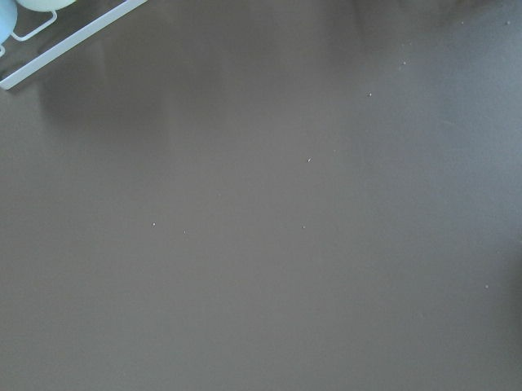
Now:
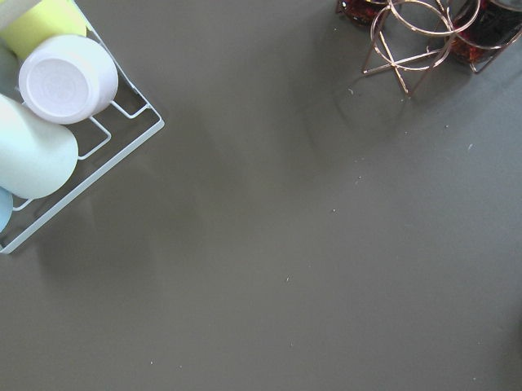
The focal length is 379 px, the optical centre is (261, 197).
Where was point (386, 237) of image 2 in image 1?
[421, 131]
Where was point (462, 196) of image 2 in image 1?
[509, 100]
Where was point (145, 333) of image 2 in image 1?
[150, 194]
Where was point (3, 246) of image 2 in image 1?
[1, 79]
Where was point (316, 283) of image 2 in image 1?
[339, 169]
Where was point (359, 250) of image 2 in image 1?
[390, 141]
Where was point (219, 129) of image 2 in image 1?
out of view
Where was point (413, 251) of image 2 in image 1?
[447, 150]
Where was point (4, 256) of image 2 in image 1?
[2, 91]
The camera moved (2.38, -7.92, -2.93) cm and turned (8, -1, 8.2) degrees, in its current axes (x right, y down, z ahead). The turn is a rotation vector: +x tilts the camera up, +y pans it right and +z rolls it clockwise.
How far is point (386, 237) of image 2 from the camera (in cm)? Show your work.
Match in image 1: (421, 131)
Lens distortion: small
With the camera's turn undone = (421, 131) rotated by (-8, 1, -8.2) degrees = (419, 162)
Disparity in y = 162 - 237 = -75 px
Pixels from centre = 162 - 197 = -35 px
Depth = (focal length × move down - pixels from centre × move ahead) / disparity = (379 × (-7.92) - (-35) × (-2.93)) / (-75) = (-3001.68 - 102.55) / (-75) = -3104.23 / (-75) = 41.4 cm
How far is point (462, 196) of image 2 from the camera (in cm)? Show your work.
Match in image 1: (509, 100)
Lens distortion: small
With the camera's turn undone = (509, 100) rotated by (-8, 1, -8.2) degrees = (498, 120)
Disparity in y = 120 - 196 = -76 px
Pixels from centre = 120 - 197 = -77 px
Depth = (focal length × move down - pixels from centre × move ahead) / disparity = (379 × (-7.92) - (-77) × (-2.93)) / (-76) = (-3001.68 - 225.61) / (-76) = -3227.29 / (-76) = 42.5 cm
